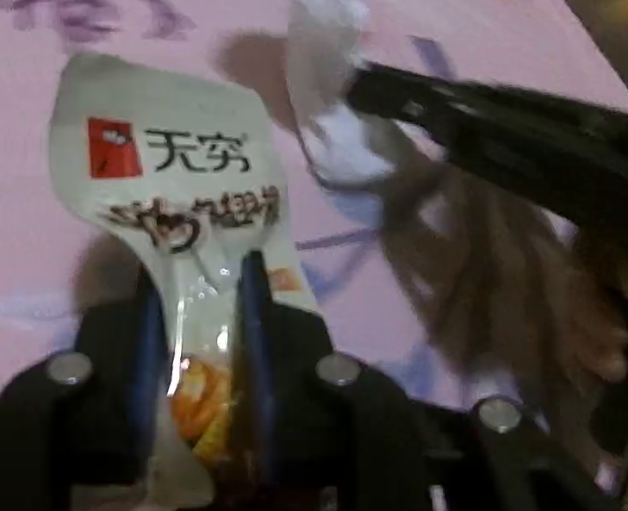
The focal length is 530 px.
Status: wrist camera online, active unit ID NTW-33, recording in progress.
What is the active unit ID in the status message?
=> NTW-33
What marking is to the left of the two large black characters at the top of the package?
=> A red square logo
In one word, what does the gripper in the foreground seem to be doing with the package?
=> Grasping
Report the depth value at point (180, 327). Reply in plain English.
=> The camera's distance to point (180, 327) comes out to 4.2 in.
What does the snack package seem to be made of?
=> It seems to be made of shiny, flexible plastic.
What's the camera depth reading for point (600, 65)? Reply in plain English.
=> The distance between the lens and point (600, 65) is 16.8 in.
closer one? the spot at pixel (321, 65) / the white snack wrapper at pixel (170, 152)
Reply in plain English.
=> Weighing the spot at pixel (321, 65) against the white snack wrapper at pixel (170, 152) for camera distance, the nearer is the white snack wrapper.
